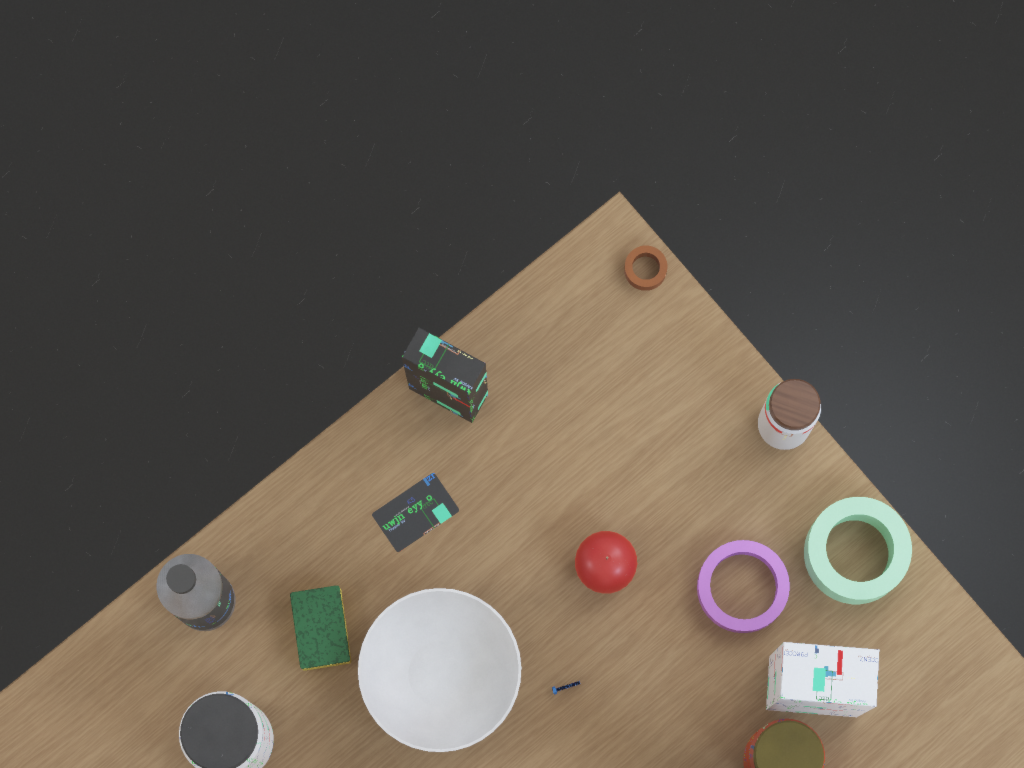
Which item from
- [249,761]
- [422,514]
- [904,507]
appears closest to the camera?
[249,761]

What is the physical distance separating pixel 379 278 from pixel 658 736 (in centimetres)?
126.1

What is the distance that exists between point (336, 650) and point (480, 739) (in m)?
0.192

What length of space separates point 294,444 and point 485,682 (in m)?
1.089

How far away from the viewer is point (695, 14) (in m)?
4.073

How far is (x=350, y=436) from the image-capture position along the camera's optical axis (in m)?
2.991

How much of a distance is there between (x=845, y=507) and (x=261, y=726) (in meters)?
0.691

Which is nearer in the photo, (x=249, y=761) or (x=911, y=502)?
(x=249, y=761)

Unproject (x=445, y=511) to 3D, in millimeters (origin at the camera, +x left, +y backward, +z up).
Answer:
(75, -2973, -145)

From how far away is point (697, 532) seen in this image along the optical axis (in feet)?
9.736

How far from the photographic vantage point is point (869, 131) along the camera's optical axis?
13.240 ft

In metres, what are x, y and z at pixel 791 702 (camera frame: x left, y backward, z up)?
(-0.298, -2.796, -0.340)

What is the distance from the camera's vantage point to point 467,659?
2.937 meters

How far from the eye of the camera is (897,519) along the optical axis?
9.582 feet

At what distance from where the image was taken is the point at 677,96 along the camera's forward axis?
4048 mm

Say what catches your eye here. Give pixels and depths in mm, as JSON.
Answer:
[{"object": "bottle", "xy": [196, 592], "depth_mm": 2774}]

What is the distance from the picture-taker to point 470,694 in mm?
2929

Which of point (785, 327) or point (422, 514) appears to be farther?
point (785, 327)
